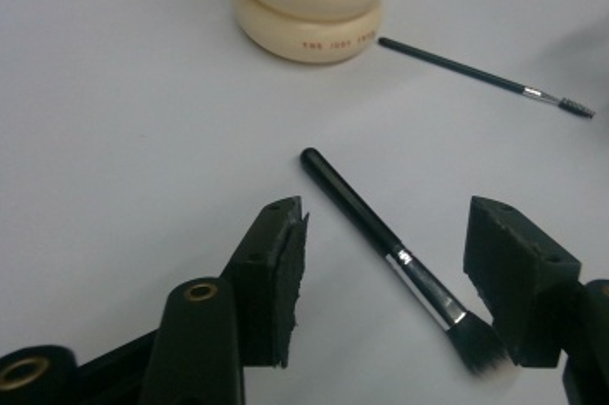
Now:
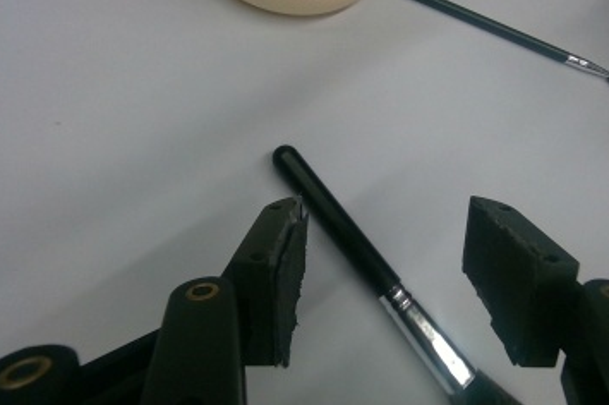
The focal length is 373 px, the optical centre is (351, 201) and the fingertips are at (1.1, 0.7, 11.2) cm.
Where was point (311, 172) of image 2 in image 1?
[332, 168]
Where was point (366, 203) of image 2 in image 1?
[376, 194]
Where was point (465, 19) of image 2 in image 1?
[444, 65]
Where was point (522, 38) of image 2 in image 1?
[488, 77]
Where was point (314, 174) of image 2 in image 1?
[334, 170]
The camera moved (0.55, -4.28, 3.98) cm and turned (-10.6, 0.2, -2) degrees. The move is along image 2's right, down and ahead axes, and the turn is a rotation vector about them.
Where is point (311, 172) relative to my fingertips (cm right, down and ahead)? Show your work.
In image 1: (332, 168)
Lens distortion: small
Corrected for the turn = (332, 168) rotated by (10.6, -0.2, 2) degrees = (332, 96)
Disparity in y = 96 - 172 = -76 px
Pixels from centre = 96 - 201 = -105 px
Depth = (focal length × move down - pixels from centre × move ahead) / disparity = (373 × (-4.28) - (-105) × 3.98) / (-76) = (-1596.44 - (-417.9)) / (-76) = -1178.54 / (-76) = 15.5 cm
Right of the camera = (x - centre x) × depth / focal length = (311 - 351) × 15.5 / 373 = -1.7 cm
Down from the camera = (y - centre y) × depth / focal length = (172 - 201) × 15.5 / 373 = -1.2 cm
From the fingertips = (right, down, depth) - fingertips = (-1.7, -1.2, 15.5) - (1.1, 0.7, 11.2) = (-2.8, -1.9, 4.3) cm
Would the fingertips close on that exact spot? no
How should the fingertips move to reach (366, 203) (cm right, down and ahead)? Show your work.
In image 1: (376, 194)
Lens distortion: small
Corrected for the turn = (376, 194) rotated by (10.6, -0.2, 2) degrees = (377, 125)
Disparity in y = 125 - 203 = -78 px
Pixels from centre = 125 - 201 = -76 px
Depth = (focal length × move down - pixels from centre × move ahead) / disparity = (373 × (-4.28) - (-76) × 3.98) / (-78) = (-1596.44 - (-302.48)) / (-78) = -1293.96 / (-78) = 16.6 cm
Right of the camera = (x - centre x) × depth / focal length = (366 - 351) × 16.6 / 373 = 0.7 cm
Down from the camera = (y - centre y) × depth / focal length = (203 - 201) × 16.6 / 373 = 0.1 cm
From the fingertips = (right, down, depth) - fingertips = (0.7, 0.1, 16.6) - (1.1, 0.7, 11.2) = (-0.4, -0.6, 5.4) cm
Would the fingertips close on that exact spot? no
